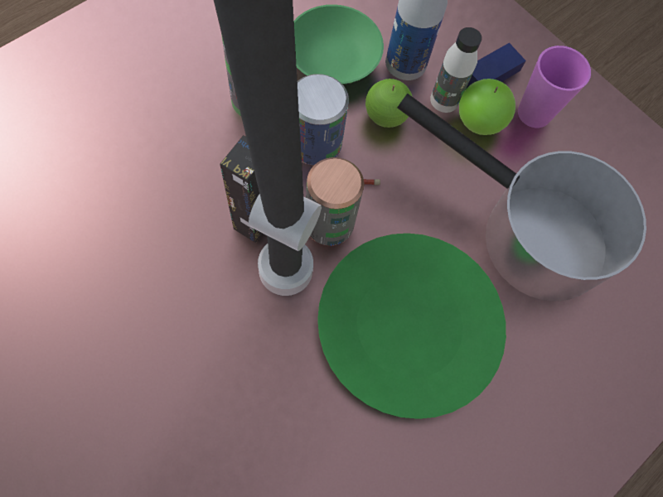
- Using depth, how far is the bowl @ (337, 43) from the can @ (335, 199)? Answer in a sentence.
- From the bowl @ (337, 43) to the can @ (335, 199) it is 13.3 in.
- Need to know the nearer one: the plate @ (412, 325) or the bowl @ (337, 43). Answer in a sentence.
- Of the two, the plate @ (412, 325) and the bowl @ (337, 43), the one nearest the camera is the plate.
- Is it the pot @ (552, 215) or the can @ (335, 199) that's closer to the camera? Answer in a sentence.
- Of the pot @ (552, 215) and the can @ (335, 199), nearest the camera position is the can.
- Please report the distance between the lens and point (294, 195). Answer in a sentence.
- Point (294, 195) lies at roughly 21.1 in from the camera.
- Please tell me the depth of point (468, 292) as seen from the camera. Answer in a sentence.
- The distance from the camera to point (468, 292) comes out to 30.8 in.
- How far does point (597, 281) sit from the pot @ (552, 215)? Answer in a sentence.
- The vector from the pot @ (552, 215) to point (597, 281) has a length of 5.7 in.
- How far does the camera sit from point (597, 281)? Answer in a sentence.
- From where the picture was taken, point (597, 281) is about 28.4 in away.
